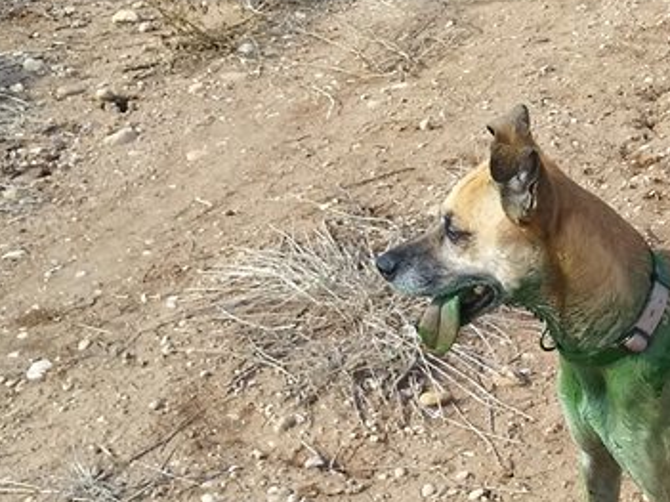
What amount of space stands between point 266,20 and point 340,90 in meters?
0.93

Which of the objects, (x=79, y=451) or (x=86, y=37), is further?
(x=86, y=37)

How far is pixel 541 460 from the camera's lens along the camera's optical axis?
4.04 m

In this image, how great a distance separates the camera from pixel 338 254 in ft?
16.4

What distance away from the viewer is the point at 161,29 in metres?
7.27

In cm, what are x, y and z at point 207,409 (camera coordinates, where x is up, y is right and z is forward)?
(-55, -44, 446)

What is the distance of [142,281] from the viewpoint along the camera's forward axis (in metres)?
5.21

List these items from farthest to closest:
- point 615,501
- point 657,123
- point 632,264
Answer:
point 657,123 → point 615,501 → point 632,264

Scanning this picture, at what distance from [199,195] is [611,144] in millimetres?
1860

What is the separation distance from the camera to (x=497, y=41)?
22.0ft

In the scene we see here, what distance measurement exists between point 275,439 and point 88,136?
2584 millimetres

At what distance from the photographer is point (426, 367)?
4.47 m

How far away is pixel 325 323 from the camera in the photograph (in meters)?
4.70

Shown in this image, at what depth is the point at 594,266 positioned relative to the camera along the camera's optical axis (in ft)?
8.08

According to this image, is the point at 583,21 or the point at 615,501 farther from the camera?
the point at 583,21

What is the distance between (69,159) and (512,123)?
4.09m

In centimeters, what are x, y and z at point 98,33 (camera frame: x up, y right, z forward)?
(119, -128, 733)

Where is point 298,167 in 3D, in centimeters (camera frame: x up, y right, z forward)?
(38, -16, 585)

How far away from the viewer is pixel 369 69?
662cm

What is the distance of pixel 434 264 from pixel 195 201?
11.0ft

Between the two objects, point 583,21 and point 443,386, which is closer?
point 443,386

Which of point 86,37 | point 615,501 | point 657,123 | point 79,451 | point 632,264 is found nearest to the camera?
point 632,264

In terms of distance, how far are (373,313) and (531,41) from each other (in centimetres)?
257
